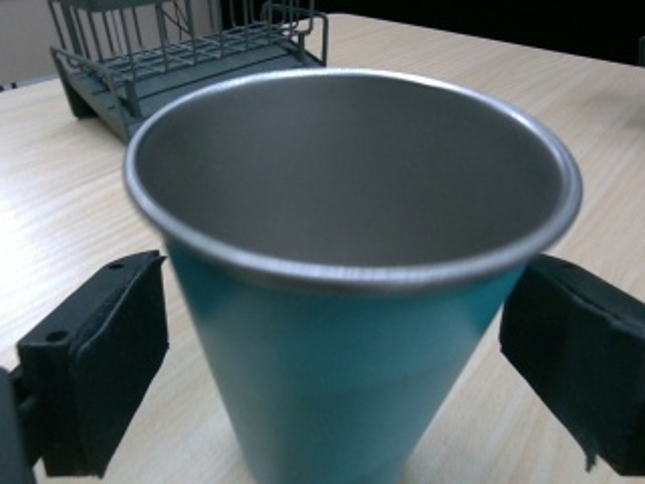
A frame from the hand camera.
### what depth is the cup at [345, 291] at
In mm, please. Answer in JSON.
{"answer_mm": 51}

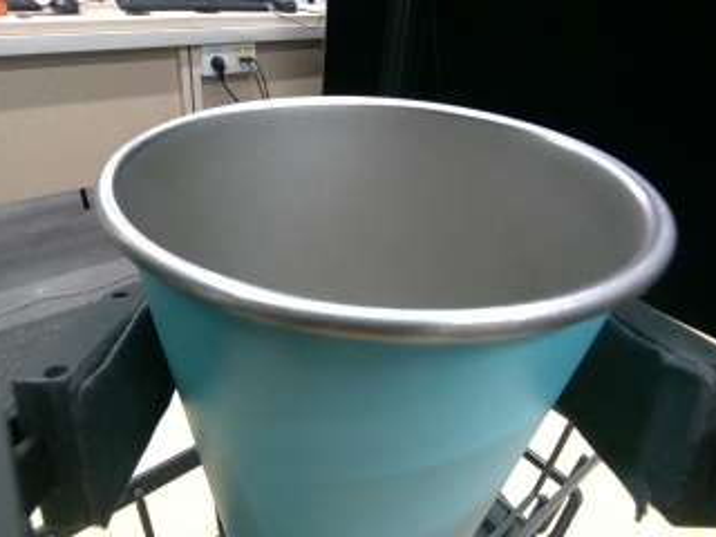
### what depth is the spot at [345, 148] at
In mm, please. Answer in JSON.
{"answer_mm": 119}

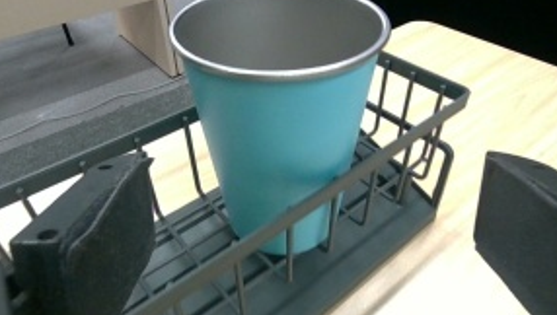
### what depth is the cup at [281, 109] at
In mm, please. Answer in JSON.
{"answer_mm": 145}

